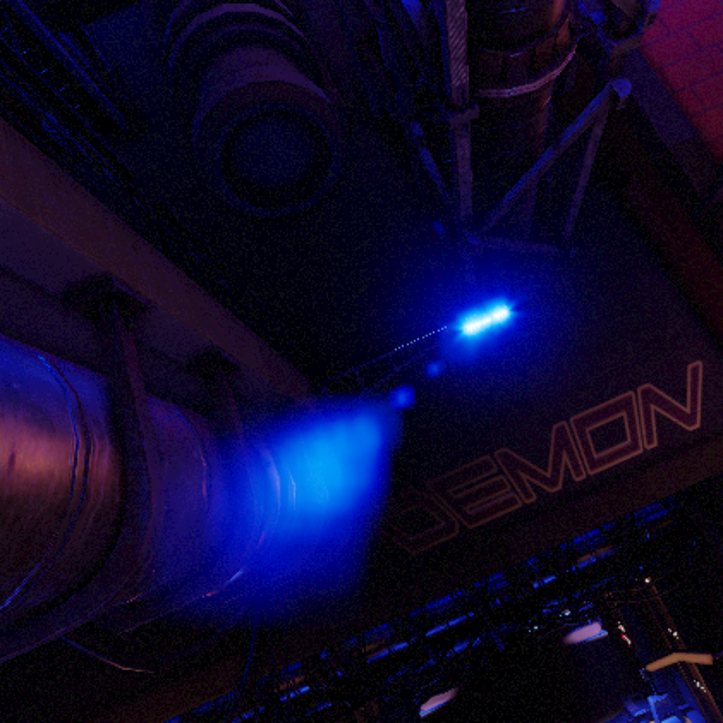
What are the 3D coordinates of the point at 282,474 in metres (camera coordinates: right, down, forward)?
(-0.81, 1.23, 6.00)

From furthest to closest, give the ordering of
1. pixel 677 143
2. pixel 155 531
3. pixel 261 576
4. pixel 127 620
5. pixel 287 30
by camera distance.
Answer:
pixel 287 30
pixel 677 143
pixel 261 576
pixel 127 620
pixel 155 531

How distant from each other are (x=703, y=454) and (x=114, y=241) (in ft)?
28.1

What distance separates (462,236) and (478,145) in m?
1.47

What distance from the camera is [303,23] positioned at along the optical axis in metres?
14.0

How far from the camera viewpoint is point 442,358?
32.7ft

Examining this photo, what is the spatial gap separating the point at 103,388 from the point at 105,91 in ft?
41.3

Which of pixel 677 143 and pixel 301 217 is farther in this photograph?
pixel 301 217

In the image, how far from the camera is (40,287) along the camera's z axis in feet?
11.8

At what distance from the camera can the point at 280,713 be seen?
43.1 ft

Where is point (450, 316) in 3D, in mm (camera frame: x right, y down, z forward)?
(1724, -821, 10205)

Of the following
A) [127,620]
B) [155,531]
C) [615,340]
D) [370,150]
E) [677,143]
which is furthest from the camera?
[370,150]

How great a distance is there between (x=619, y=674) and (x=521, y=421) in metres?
27.2

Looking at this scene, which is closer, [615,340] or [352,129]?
[615,340]

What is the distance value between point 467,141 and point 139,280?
4.19 m

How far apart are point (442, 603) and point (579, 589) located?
3041 mm

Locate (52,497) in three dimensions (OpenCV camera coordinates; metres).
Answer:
(-1.54, 0.69, 2.94)

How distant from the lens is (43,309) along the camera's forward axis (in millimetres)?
3916

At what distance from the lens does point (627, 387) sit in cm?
893

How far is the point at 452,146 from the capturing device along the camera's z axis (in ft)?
21.6

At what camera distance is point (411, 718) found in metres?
34.1

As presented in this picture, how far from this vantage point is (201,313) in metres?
5.03

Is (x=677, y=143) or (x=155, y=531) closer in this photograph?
(x=155, y=531)
